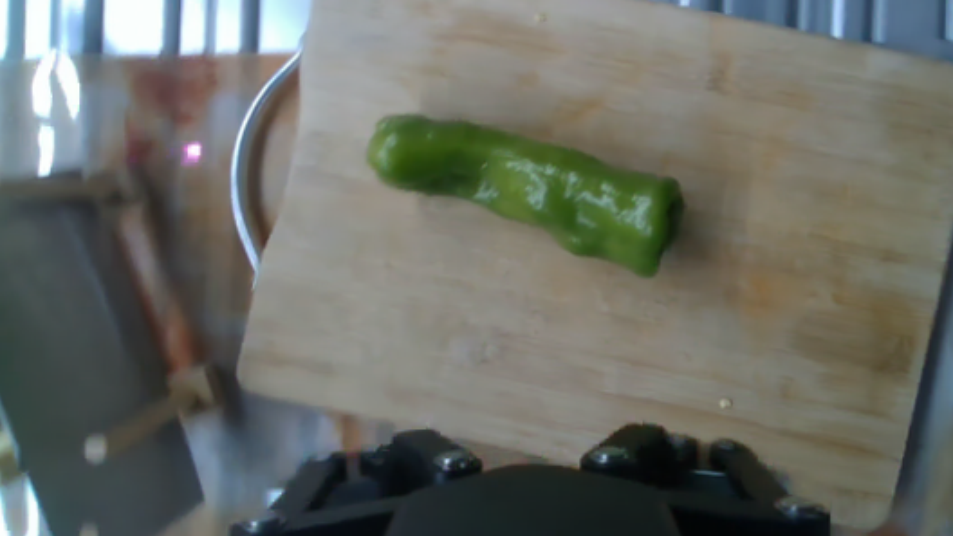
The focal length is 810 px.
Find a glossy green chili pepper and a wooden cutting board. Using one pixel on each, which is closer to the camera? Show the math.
Glossy green chili pepper: pixel (607, 210), depth ~ 36.1 cm
Wooden cutting board: pixel (430, 322), depth ~ 40.8 cm
Depths: 36.1 < 40.8
Closer to the camera: glossy green chili pepper
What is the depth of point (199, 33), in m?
0.421
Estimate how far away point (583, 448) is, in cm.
41.2
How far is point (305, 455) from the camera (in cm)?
42.5
